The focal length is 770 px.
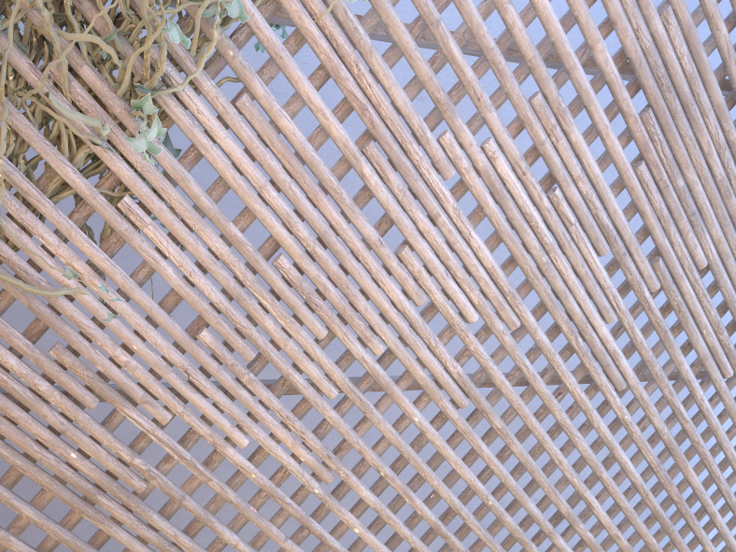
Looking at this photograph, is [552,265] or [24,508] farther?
[552,265]

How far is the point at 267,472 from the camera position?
10.7ft

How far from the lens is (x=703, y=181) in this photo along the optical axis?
7.57 ft

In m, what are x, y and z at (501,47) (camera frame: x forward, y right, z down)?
(2.10, 0.31, -0.49)

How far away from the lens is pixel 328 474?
1928 mm

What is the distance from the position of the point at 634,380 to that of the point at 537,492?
59.9 inches

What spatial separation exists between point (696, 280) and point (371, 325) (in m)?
1.01

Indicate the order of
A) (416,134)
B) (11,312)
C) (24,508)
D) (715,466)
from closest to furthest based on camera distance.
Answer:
1. (24,508)
2. (416,134)
3. (715,466)
4. (11,312)

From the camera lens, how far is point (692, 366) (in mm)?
2454

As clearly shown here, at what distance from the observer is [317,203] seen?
189 centimetres

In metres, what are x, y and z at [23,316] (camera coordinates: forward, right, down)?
(2.97, -1.24, 0.15)

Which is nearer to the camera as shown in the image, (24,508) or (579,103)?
(24,508)

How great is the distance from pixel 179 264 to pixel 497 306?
2.62 feet

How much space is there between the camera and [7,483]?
66.8 inches

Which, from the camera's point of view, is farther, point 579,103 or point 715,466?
point 715,466

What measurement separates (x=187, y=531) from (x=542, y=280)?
1.12 metres

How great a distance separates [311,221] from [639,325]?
7.57 feet

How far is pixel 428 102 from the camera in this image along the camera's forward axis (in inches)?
132

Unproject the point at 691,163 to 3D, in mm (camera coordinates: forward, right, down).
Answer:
(2284, 866, -279)

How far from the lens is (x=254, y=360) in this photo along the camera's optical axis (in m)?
1.91

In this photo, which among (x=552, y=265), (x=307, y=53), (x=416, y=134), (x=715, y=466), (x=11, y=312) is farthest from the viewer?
(x=307, y=53)

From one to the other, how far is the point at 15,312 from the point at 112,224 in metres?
1.47

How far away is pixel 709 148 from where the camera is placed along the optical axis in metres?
2.30
